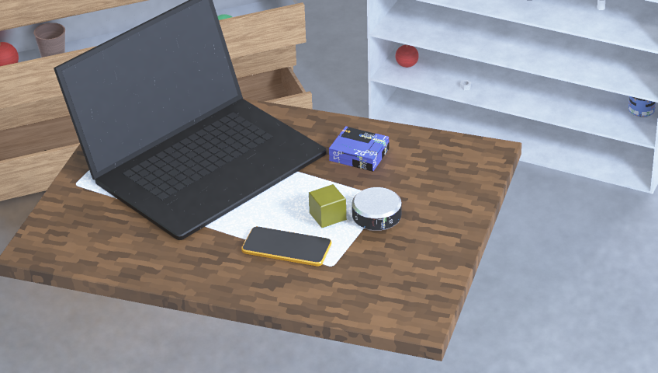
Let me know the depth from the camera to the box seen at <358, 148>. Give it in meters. About 3.2 m
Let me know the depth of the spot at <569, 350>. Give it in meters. About 4.0 m
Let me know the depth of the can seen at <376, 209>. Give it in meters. About 3.0 m
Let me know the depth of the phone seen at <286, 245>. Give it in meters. About 3.0 m
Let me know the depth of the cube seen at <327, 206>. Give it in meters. About 3.0 m
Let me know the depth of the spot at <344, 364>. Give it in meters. About 4.0 m
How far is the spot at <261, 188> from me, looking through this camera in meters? About 3.1 m
